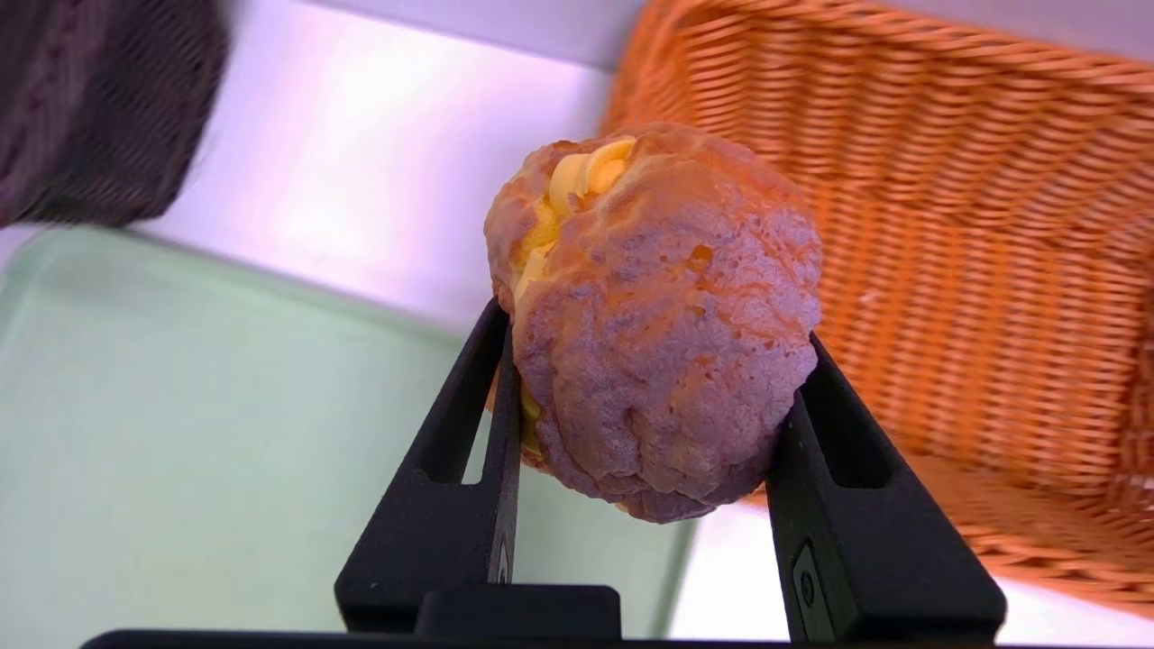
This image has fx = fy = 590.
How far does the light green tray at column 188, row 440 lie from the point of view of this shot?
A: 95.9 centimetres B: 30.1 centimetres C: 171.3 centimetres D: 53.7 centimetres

B

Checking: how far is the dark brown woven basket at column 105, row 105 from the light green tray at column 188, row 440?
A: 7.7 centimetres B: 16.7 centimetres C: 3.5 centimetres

B

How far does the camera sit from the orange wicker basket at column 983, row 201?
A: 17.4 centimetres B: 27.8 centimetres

B

